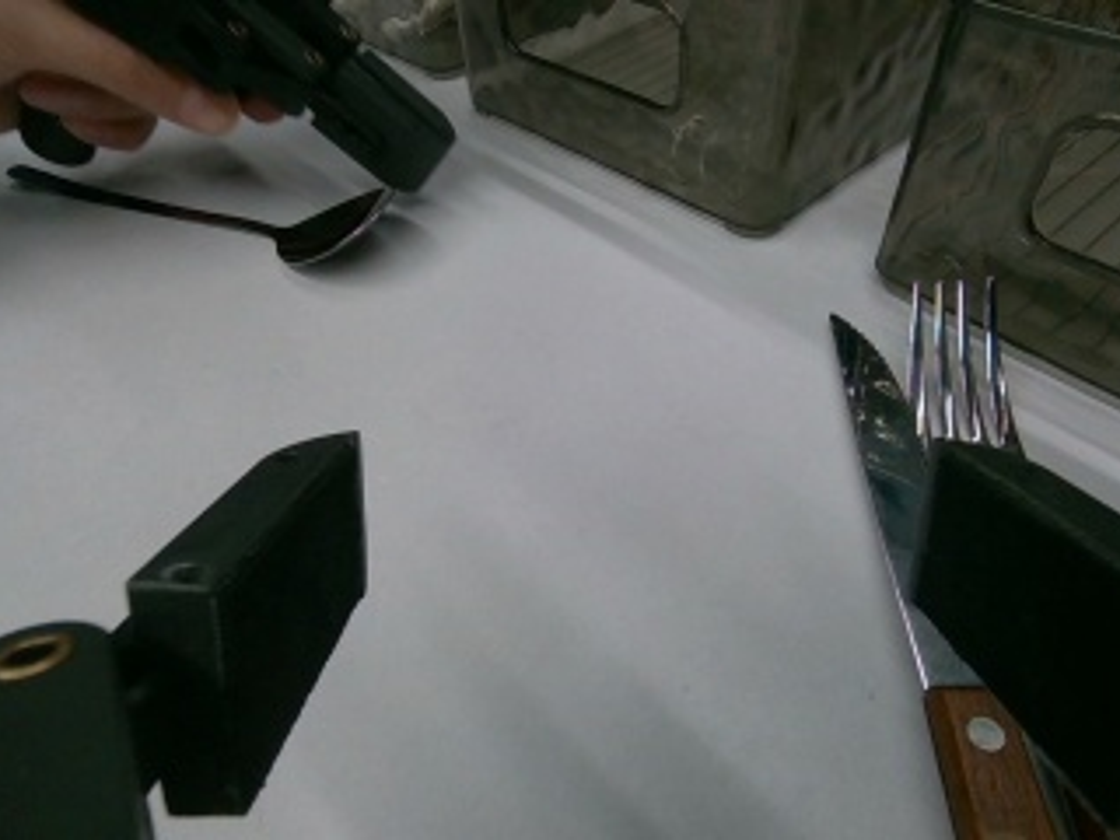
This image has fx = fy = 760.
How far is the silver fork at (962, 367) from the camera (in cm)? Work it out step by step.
Actual size ≈ 2.2 cm
Opposite edges: (907, 376), (1000, 362)
Size in pixels = √((1000 - 907)² + (376 - 362)²) = 94 px
Depth = focal length · actual size / size in pixels = 760 · 2.2 / 94 = 17.8 cm
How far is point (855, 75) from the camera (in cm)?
22.3
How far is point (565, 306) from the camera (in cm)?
22.4
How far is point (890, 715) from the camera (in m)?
0.139
